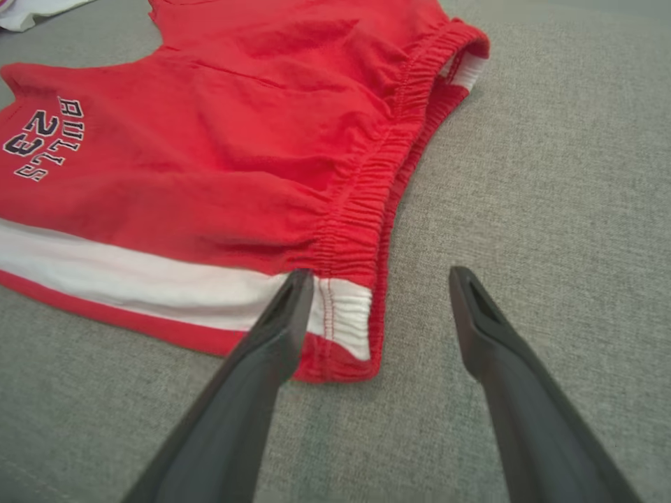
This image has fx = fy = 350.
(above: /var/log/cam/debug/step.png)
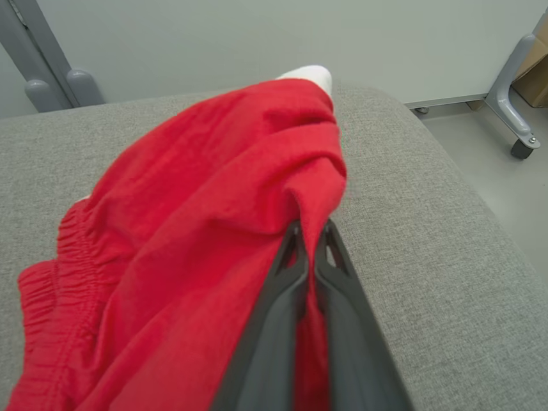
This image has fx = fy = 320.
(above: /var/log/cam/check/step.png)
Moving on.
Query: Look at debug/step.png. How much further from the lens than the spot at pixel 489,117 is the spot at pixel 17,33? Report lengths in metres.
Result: by 0.155 m
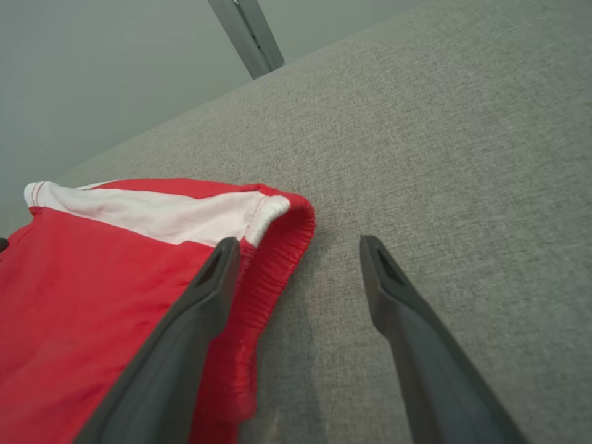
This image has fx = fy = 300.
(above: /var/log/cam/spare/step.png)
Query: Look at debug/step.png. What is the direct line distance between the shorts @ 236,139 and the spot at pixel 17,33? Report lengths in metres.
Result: Straight line: 0.341 m.
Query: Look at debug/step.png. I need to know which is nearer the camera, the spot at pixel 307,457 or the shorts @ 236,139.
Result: The spot at pixel 307,457 sits closer.
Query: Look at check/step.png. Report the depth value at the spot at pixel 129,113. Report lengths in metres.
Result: The spot at pixel 129,113 sits about 0.246 m away.
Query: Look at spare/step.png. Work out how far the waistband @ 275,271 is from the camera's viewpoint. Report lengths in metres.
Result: It's about 0.124 m away.
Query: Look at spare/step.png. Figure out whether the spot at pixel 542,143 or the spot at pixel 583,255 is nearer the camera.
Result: Looks like the spot at pixel 583,255.
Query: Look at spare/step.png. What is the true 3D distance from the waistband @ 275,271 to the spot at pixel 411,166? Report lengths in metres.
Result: Just about 0.080 m.
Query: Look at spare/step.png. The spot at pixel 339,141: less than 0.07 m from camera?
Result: no
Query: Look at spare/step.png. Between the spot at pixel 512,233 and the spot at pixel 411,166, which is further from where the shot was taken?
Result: Farther: the spot at pixel 411,166
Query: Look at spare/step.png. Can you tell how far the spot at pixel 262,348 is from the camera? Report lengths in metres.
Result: 0.120 m, roughly.
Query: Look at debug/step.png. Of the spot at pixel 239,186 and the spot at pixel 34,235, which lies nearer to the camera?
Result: I'd say the spot at pixel 239,186.
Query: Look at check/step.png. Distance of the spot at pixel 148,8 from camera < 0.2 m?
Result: no
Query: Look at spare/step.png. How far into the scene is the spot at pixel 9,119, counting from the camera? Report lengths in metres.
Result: Around 0.561 m.
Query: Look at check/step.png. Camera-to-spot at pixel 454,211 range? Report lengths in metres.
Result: About 0.199 m.
